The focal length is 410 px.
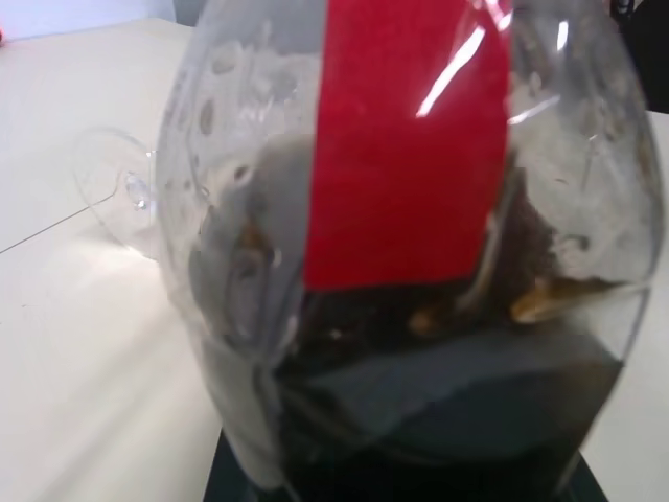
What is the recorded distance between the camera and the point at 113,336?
175 millimetres

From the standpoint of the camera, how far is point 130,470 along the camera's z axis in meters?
0.134

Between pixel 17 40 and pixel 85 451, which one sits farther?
pixel 17 40

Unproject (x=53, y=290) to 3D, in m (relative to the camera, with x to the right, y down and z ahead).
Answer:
(-0.133, 0.018, 0.195)

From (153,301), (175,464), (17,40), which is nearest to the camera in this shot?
(175,464)

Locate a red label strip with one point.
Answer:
[408,147]

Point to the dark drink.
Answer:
(438, 419)

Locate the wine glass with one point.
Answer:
(114, 189)

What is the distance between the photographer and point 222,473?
6.7cm

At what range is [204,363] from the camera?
167mm

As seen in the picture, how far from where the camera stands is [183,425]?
0.147 metres

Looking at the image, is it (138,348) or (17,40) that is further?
(17,40)

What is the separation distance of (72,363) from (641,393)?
23.3cm

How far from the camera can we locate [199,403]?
153mm

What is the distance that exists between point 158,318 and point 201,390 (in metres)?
0.045

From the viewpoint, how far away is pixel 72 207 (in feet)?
0.814

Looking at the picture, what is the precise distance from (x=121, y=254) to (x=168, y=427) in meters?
0.108

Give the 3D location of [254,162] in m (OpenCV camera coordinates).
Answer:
(-0.040, -0.046, 0.207)

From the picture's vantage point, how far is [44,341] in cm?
17.1
